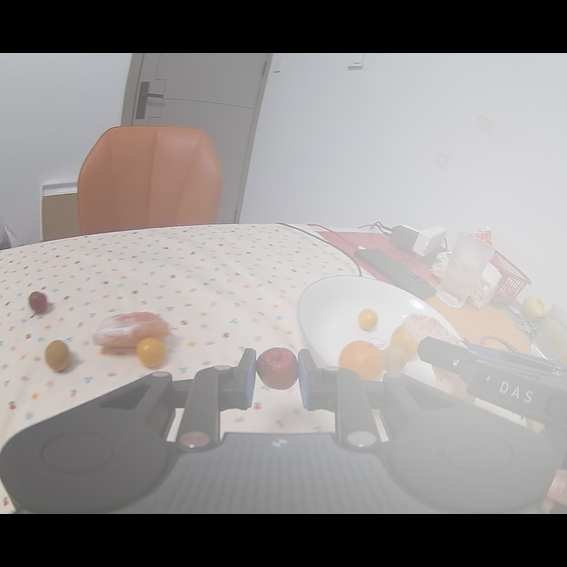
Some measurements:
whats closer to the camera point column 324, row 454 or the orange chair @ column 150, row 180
point column 324, row 454
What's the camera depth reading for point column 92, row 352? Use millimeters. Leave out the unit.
216
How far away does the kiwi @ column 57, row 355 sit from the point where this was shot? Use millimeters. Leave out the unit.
179
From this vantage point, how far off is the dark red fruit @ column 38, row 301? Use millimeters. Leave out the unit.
222
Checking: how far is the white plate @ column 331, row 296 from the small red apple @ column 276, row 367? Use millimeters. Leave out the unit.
214
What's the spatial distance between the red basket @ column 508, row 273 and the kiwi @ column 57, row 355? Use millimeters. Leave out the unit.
751
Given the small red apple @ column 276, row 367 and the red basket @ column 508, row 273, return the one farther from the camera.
red basket
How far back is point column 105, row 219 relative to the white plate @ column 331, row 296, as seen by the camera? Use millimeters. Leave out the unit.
426
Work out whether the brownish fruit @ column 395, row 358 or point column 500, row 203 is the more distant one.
point column 500, row 203
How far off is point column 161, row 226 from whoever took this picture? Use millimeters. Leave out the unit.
899
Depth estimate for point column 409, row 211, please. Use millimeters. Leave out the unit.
908
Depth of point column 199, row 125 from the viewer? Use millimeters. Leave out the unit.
1545
